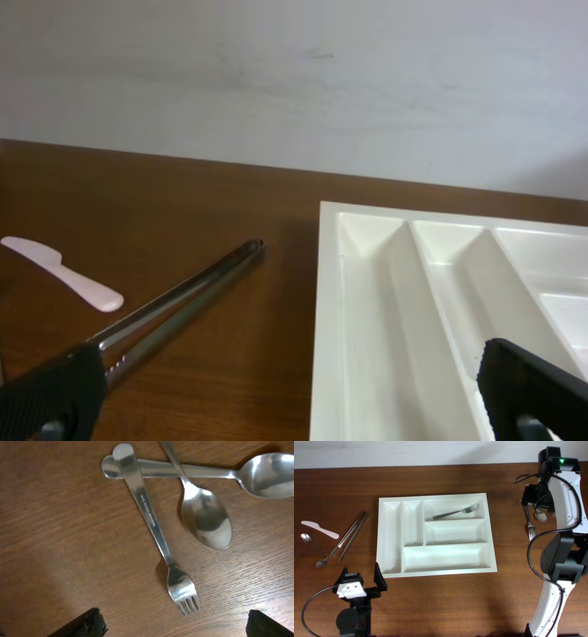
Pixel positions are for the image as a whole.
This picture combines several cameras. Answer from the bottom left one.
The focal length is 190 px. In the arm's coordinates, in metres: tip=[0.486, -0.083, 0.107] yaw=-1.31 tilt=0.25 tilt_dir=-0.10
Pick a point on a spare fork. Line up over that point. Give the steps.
Spare fork: pixel (164, 554)
Where the gripper would land: (165, 560)
Offset right in the image ≈ -0.001 m
Offset up in the image ≈ 0.008 m
Image right, in the arm's axes = (cos(yaw), sin(yaw)) = (cos(-1.31), sin(-1.31)) = (0.258, -0.966)
Image up, in the arm's axes = (-sin(yaw), cos(yaw)) = (0.966, 0.258)
Move = offset right × image right + offset up × image up = -0.001 × (0.258, -0.966) + 0.008 × (0.966, 0.258) = (0.007, 0.003) m
Target = tip + move = (0.486, -0.083) + (0.007, 0.003) = (0.493, -0.080) m
Distance to move = √(0.007² + 0.003²) = 0.008 m
Lined up before the move (within 0.02 m)? 0.008 < 0.02, so yes
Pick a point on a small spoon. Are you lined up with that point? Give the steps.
Small spoon: pixel (207, 515)
Where the gripper would land: (165, 560)
Offset right in the image ≈ 0.037 m
Offset up in the image ≈ 0.047 m
Image right, in the arm's axes = (cos(yaw), sin(yaw)) = (cos(-1.31), sin(-1.31)) = (0.258, -0.966)
Image up, in the arm's axes = (-sin(yaw), cos(yaw)) = (0.966, 0.258)
Move = offset right × image right + offset up × image up = 0.037 × (0.258, -0.966) + 0.047 × (0.966, 0.258) = (0.055, -0.024) m
Target = tip + move = (0.486, -0.083) + (0.055, -0.024) = (0.541, -0.107) m
Distance to move = √(0.055² + (-0.024)²) = 0.060 m
Lined up (within 0.02 m)? 0.060 ≥ 0.02, so no
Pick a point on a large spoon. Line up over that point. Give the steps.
Large spoon: pixel (270, 475)
Where the gripper would land: (165, 560)
Offset right in the image ≈ 0.101 m
Offset up in the image ≈ 0.086 m
Image right, in the arm's axes = (cos(yaw), sin(yaw)) = (cos(-1.31), sin(-1.31)) = (0.258, -0.966)
Image up, in the arm's axes = (-sin(yaw), cos(yaw)) = (0.966, 0.258)
Move = offset right × image right + offset up × image up = 0.101 × (0.258, -0.966) + 0.086 × (0.966, 0.258) = (0.109, -0.075) m
Target = tip + move = (0.486, -0.083) + (0.109, -0.075) = (0.595, -0.158) m
Distance to move = √(0.109² + (-0.075)²) = 0.132 m
Lined up before the move (within 0.02 m)? 0.132 ≥ 0.02, so no
